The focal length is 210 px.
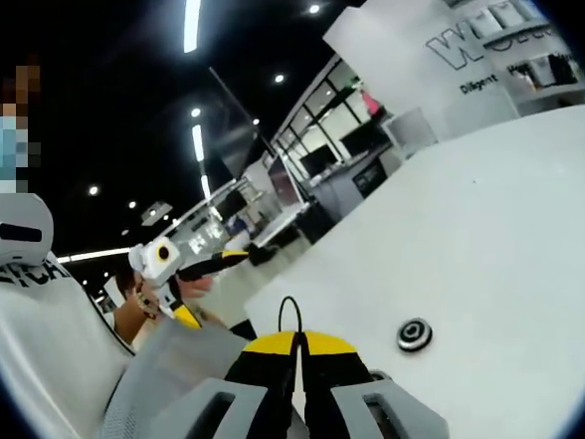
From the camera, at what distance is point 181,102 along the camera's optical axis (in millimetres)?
2219

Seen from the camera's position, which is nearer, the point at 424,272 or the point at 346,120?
the point at 424,272

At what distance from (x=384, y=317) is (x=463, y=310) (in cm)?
11.6

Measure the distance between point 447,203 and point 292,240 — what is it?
365.9 cm

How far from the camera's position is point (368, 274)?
0.379 metres

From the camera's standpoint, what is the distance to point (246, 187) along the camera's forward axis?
15.716 ft

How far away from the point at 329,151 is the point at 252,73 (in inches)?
68.35

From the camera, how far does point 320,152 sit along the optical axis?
2.854 m

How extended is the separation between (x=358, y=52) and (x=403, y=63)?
0.559m

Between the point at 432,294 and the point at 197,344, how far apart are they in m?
0.377

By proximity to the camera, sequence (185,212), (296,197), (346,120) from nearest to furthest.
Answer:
(296,197) → (346,120) → (185,212)

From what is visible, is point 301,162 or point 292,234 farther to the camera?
point 292,234

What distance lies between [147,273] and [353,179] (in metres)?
2.150

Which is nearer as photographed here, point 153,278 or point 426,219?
point 153,278

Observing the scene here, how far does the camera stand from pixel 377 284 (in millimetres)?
335

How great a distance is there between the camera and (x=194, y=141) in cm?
281.7

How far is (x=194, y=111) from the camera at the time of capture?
212.5cm

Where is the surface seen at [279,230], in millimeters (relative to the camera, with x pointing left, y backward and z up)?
(51, -795, -42)

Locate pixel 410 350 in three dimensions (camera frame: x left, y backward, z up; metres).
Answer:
(-0.131, -0.173, -0.146)

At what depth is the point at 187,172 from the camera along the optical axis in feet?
12.977

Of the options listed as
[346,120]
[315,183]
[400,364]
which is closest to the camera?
[400,364]

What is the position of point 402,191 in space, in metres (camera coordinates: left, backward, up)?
(-0.370, -0.638, 0.097)

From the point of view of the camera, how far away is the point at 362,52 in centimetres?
180.9
